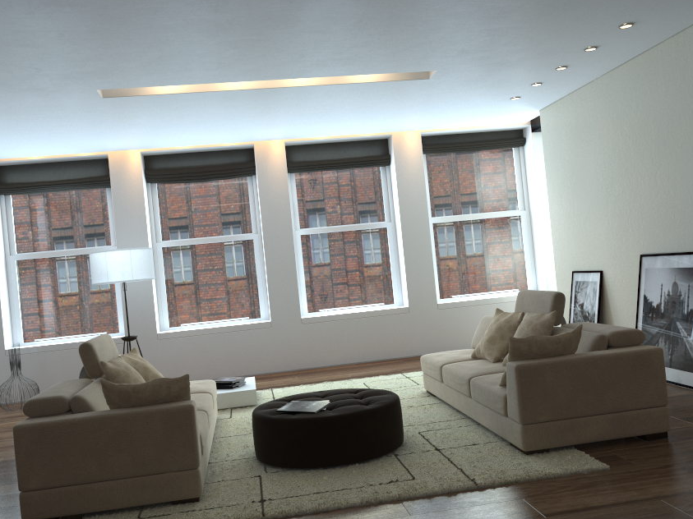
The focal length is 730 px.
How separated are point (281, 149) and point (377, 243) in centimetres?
184

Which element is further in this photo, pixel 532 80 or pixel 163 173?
pixel 163 173

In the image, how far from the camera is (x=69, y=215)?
31.3 feet

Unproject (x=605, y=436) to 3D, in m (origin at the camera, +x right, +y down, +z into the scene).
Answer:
(1.63, 1.11, 4.57)

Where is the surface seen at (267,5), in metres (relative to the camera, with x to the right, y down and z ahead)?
(-0.50, -1.62, 4.63)

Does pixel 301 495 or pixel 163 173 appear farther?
pixel 163 173

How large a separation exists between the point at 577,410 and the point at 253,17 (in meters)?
3.29

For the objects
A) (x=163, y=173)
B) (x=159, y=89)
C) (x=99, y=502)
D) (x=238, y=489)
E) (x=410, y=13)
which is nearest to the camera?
(x=99, y=502)

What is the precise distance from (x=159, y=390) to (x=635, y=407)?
295 centimetres

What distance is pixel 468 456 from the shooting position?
4615 mm

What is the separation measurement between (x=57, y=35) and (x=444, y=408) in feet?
13.4

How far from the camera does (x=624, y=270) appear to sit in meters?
7.38

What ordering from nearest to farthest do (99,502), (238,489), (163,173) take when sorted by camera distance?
(99,502)
(238,489)
(163,173)

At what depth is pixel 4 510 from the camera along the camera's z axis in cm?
452

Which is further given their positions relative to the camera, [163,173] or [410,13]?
[163,173]

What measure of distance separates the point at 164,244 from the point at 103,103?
319 centimetres

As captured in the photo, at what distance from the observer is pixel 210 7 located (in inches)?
180

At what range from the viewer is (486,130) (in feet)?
33.4

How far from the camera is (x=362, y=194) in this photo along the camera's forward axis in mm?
10074

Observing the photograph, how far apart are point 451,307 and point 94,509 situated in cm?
642

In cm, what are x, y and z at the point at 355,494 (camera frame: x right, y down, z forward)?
(5, 132, 409)

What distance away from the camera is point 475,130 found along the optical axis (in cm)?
1010

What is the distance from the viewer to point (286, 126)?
852 centimetres
